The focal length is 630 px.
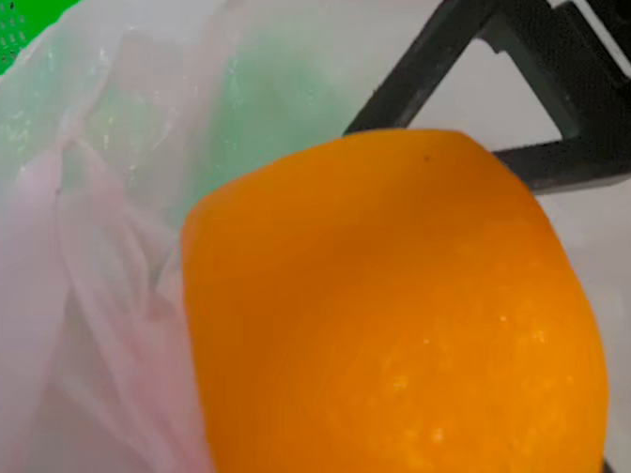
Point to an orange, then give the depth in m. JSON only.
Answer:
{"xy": [398, 394], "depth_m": 0.072}

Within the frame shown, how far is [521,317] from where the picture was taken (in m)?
0.075

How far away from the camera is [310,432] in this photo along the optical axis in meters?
0.073

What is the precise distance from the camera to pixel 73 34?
0.171 metres

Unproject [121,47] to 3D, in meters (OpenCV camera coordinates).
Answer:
(-0.051, -0.048, 0.174)

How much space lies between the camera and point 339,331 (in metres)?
0.075

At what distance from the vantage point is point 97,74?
172 millimetres

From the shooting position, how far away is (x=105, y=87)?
6.80 inches

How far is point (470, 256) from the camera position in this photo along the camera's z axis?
7.7 cm

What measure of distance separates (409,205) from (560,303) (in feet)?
0.071

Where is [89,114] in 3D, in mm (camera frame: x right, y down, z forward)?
(-57, -31, 171)

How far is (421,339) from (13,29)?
0.559 m

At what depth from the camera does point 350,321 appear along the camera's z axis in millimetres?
75

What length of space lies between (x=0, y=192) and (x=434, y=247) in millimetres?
116
